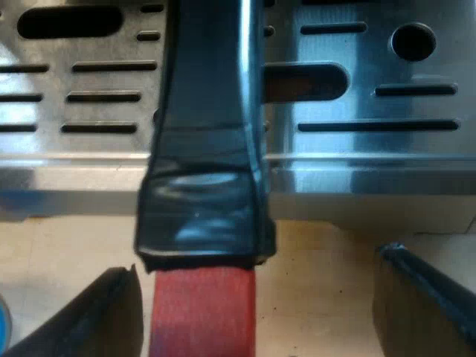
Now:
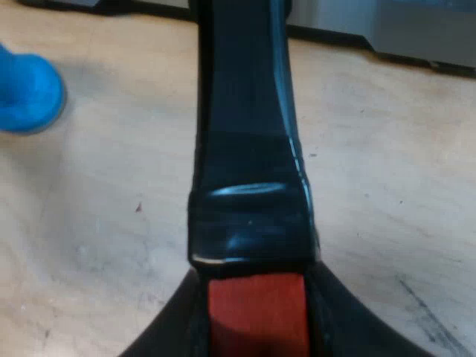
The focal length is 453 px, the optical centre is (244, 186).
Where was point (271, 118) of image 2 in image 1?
moved
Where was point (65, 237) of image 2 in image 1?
out of view
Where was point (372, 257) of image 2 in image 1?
out of view
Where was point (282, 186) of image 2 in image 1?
moved
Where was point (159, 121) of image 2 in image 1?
hidden
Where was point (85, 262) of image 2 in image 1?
out of view
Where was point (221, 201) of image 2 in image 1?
moved
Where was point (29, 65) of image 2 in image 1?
out of view
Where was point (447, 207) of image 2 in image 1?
out of view
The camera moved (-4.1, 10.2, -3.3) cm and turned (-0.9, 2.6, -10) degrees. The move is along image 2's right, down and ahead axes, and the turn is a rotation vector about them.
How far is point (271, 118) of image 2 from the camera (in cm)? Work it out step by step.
In image 1: it moved, so can't triangulate
Depth by eye ≈ 9.4 cm
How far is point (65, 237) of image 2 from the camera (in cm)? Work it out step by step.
In image 1: out of view, so can't triangulate
Depth by eye ≈ 25.6 cm
